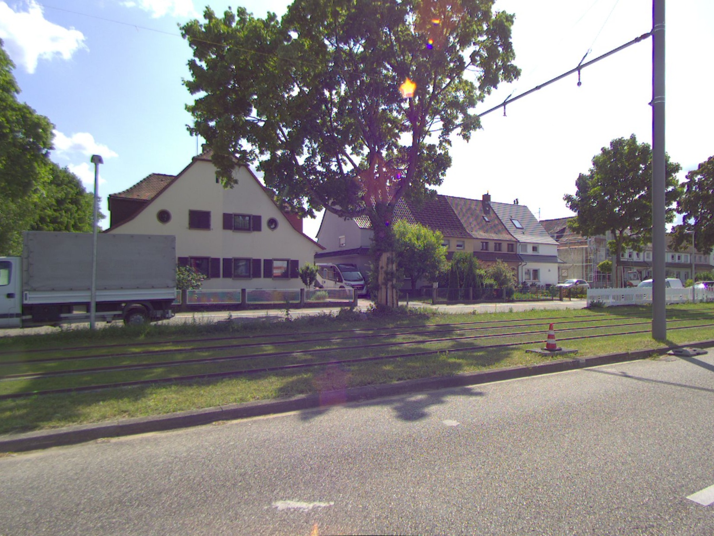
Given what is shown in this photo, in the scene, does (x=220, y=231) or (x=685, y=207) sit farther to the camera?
(x=685, y=207)

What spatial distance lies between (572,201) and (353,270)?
17.2 m

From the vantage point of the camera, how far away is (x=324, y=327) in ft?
43.9

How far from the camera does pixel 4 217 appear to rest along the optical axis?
18664 mm

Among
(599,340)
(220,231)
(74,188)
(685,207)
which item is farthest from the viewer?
(74,188)

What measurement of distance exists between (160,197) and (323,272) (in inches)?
569

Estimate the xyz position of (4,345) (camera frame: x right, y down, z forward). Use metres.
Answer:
(-7.78, 1.64, 10.02)

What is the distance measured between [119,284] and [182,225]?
48.2 feet

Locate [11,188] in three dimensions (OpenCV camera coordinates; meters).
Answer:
(-9.33, -2.06, 12.27)

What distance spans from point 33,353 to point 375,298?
37.6ft

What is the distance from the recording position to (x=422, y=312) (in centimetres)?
1664

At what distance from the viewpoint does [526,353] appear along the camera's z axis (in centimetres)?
812

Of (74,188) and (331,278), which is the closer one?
(331,278)

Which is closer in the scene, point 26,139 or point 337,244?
point 26,139

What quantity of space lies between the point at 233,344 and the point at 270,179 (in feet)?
28.1

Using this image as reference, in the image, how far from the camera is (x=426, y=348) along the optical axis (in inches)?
365

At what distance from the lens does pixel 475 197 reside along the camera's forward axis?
4998 cm

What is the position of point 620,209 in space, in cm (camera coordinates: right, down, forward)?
(1480, -317, 2415)

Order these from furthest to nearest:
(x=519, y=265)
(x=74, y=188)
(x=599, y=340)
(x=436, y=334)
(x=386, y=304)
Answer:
(x=519, y=265)
(x=74, y=188)
(x=386, y=304)
(x=436, y=334)
(x=599, y=340)

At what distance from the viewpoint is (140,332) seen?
11.6 metres

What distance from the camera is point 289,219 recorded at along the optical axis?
3004 centimetres

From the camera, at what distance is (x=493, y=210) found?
163 ft

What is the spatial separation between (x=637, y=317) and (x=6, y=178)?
815 inches
